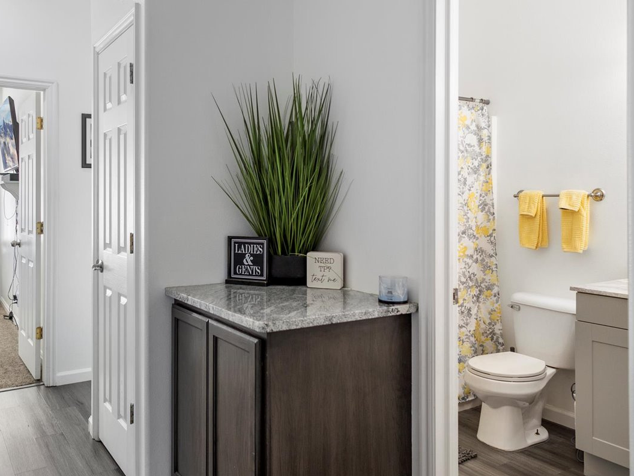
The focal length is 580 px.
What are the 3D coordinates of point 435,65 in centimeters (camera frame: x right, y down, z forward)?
(41, -60, 204)

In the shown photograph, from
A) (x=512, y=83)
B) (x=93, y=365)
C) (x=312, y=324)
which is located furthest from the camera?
(x=512, y=83)

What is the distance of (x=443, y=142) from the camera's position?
2082mm

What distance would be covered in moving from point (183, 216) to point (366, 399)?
1.07m

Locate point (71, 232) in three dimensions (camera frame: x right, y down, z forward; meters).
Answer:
(-1.74, -0.04, 3.95)

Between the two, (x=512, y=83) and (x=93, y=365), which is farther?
(x=512, y=83)

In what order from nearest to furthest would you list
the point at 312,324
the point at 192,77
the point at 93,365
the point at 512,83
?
the point at 312,324 < the point at 192,77 < the point at 93,365 < the point at 512,83

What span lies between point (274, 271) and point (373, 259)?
450 mm

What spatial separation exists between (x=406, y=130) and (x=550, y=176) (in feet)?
5.58

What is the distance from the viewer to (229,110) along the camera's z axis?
2577 mm

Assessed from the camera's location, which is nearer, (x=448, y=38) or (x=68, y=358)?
(x=448, y=38)

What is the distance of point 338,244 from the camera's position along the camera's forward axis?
253cm

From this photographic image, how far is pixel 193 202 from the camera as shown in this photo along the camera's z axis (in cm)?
250

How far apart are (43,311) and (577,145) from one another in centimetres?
355

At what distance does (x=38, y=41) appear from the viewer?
3734mm

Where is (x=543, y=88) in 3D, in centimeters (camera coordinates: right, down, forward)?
(132, -90, 354)

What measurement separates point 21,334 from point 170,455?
8.85ft

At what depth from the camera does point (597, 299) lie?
2768 mm

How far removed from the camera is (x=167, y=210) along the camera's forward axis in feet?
7.98

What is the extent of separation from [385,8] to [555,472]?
2.24 metres

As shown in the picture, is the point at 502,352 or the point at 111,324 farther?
the point at 502,352

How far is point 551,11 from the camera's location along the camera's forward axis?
344 centimetres

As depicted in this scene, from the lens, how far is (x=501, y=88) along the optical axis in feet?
12.4
